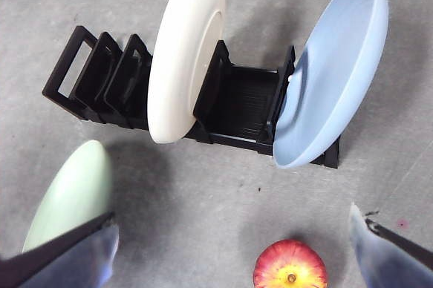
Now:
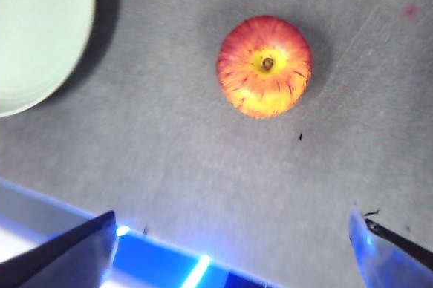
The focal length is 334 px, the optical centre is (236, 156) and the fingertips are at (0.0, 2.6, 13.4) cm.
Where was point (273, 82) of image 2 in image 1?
out of view
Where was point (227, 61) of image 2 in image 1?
[261, 277]
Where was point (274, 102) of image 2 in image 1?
out of view
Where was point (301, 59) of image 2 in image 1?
[316, 275]
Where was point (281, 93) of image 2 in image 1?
out of view
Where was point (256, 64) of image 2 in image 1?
[283, 279]
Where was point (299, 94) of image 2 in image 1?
out of view
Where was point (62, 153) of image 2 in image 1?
out of view
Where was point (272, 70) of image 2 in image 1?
[295, 283]
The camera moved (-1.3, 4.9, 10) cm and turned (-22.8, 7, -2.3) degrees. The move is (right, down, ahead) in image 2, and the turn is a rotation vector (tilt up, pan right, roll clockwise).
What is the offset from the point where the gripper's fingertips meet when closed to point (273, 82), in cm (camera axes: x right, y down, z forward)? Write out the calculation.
In image 1: out of view, so can't triangulate
Depth ≈ 22.8 cm
Right of the camera = (x - centre x) * depth / focal length = (273 - 236) * 22.8 / 334 = 2.5 cm
Down from the camera = (y - centre y) * depth / focal length = (82 - 156) * 22.8 / 334 = -5.1 cm
Offset = (right, down, depth) - fingertips = (2.5, -5.1, 22.8) - (0.0, 2.6, 13.4) = (2.5, -7.7, 9.4) cm
Would closing now pinch that exact spot? no
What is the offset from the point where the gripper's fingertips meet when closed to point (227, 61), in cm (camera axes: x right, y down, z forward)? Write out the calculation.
In image 1: (261, 277)
Lens distortion: small
Without the rotation = (261, 277) rotated by (22.8, -7, 2.3) degrees = (217, 139)
Shift in y = 139 - 61 = 78 px
Pixels from centre = 139 - 156 = -17 px
Depth = (focal length * move down - pixels from centre * move ahead) / shift = (334 * 4.9 - (-17) * 10) / 78 = (1636.6 - (-170)) / 78 = 1806.6 / 78 = 23.2 cm
Right of the camera = (x - centre x) * depth / focal length = (227 - 236) * 23.2 / 334 = -0.6 cm
Down from the camera = (y - centre y) * depth / focal length = (61 - 156) * 23.2 / 334 = -6.6 cm
Offset = (right, down, depth) - fingertips = (-0.6, -6.6, 23.2) - (0.0, 2.6, 13.4) = (-0.6, -9.2, 9.8) cm
Would closing now pinch that exact spot? no
